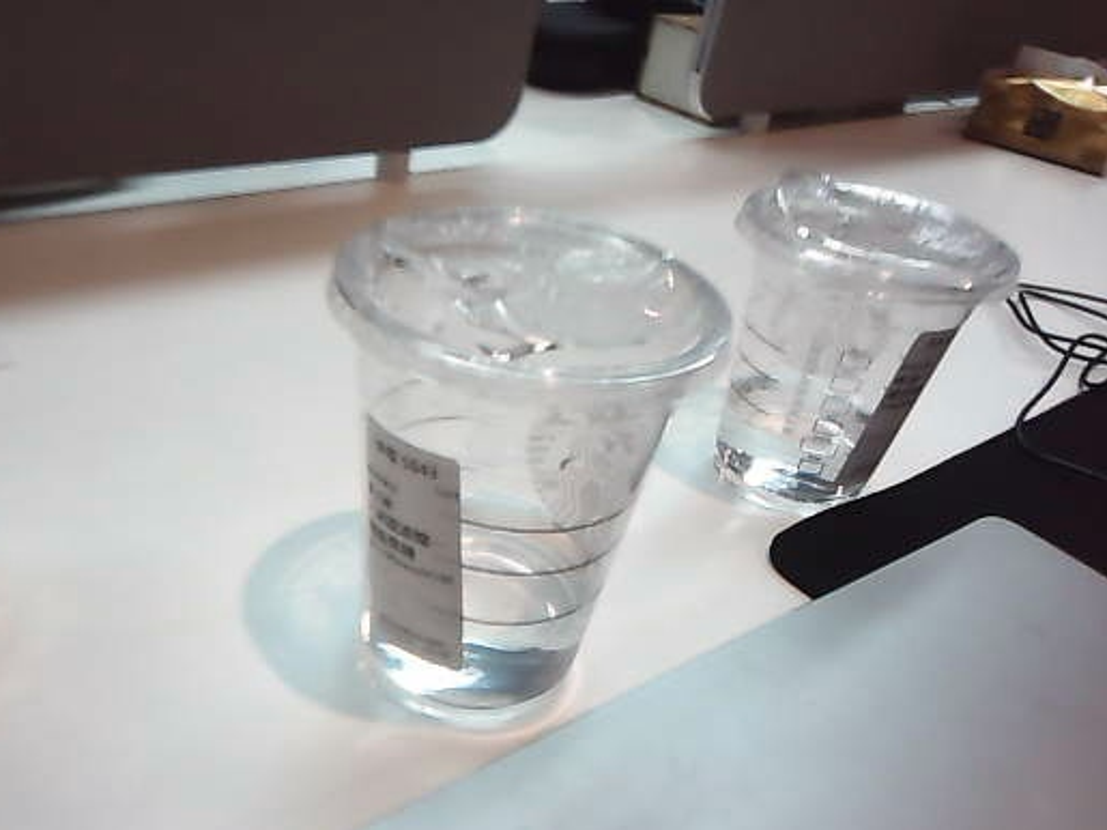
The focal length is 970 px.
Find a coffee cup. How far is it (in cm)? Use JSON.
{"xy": [521, 463], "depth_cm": 21.6}
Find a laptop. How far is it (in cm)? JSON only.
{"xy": [766, 818], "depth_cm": 23.8}
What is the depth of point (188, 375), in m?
0.429
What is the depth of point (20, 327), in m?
0.444
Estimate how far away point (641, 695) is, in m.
0.266
